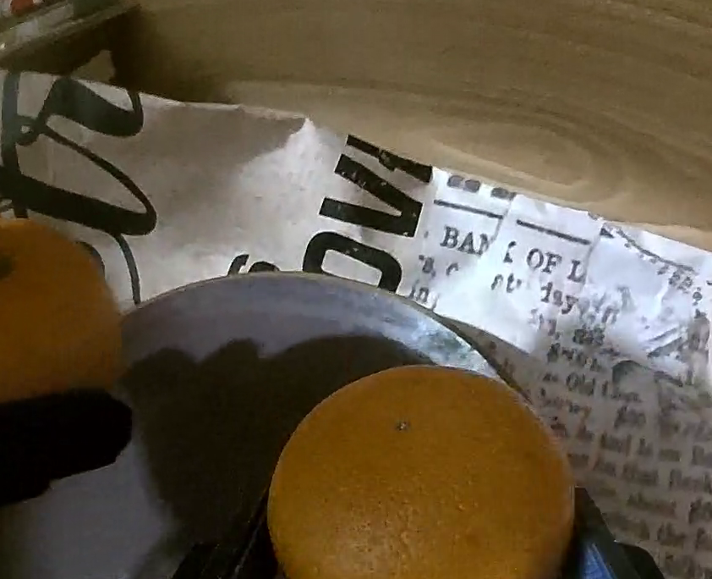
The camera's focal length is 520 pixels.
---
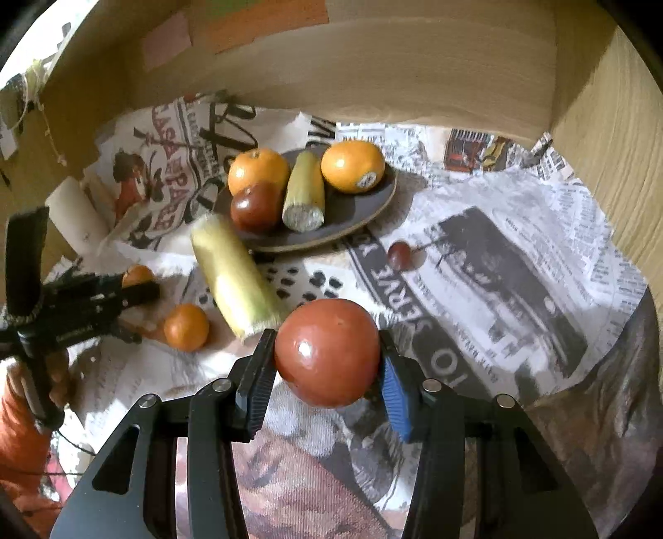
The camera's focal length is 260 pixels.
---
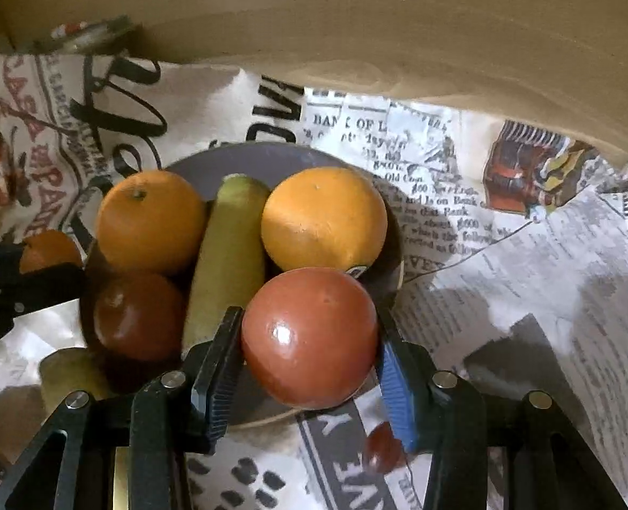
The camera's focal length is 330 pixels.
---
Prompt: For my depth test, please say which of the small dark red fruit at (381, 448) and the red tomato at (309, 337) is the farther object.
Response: The small dark red fruit

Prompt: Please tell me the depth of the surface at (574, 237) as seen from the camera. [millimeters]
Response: Roughly 195 mm

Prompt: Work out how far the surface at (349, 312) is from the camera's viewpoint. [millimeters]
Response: Roughly 93 mm

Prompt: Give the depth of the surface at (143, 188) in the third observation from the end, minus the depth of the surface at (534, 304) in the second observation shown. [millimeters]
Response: 70 mm

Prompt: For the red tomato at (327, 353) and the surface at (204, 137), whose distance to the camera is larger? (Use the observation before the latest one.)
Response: The surface at (204, 137)

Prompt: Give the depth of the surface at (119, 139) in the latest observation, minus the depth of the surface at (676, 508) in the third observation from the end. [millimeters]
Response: 95 mm

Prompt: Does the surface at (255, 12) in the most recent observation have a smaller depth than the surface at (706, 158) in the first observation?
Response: No

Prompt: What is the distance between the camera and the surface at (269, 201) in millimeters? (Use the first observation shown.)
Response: Roughly 213 mm

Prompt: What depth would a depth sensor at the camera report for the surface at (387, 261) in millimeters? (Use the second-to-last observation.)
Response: Roughly 193 mm

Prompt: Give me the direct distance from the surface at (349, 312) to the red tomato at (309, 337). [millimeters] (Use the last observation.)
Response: Roughly 14 mm

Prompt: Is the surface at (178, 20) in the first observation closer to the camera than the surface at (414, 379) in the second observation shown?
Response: No

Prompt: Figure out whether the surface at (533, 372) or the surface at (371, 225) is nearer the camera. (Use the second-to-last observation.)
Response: The surface at (533, 372)

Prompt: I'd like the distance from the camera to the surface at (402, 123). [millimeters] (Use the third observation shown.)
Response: Roughly 246 mm

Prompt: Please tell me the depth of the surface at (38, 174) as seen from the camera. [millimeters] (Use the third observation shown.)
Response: Roughly 229 mm

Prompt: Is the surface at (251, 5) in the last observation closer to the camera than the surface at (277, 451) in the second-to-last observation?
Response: No

